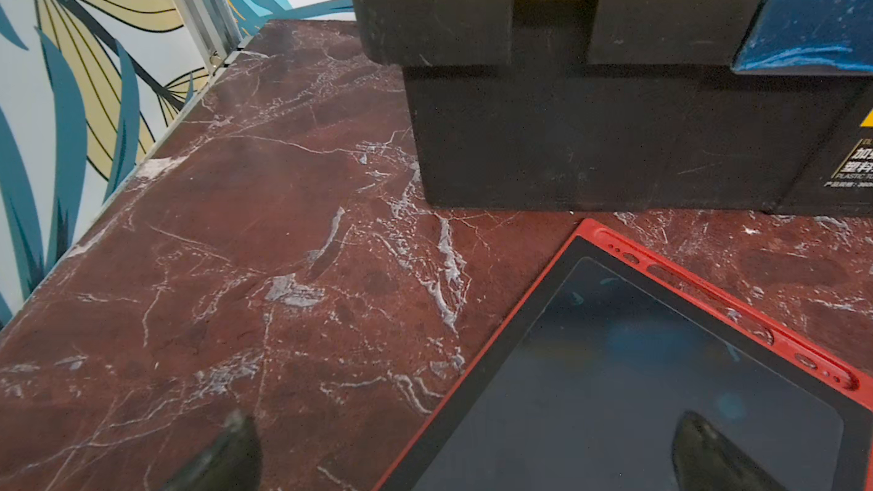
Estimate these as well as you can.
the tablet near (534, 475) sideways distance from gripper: Right by 0.027 m.
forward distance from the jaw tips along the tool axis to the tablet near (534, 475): 0.034 m.
